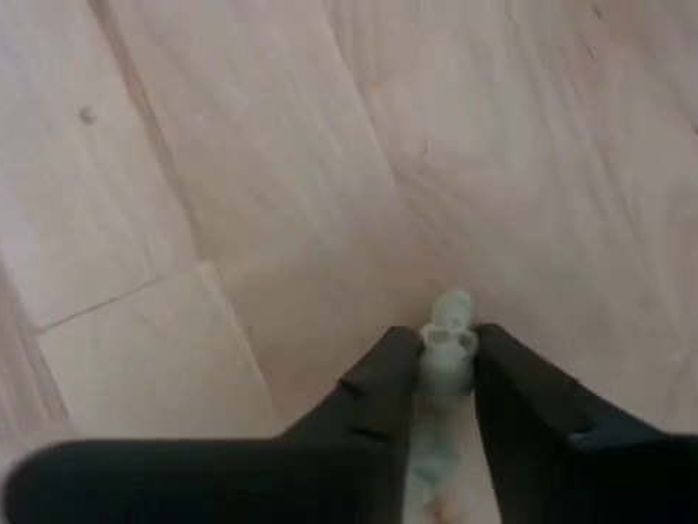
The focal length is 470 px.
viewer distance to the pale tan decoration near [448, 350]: 92 mm
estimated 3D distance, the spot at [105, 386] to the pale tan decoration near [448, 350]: 75 mm
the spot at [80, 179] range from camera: 106 mm
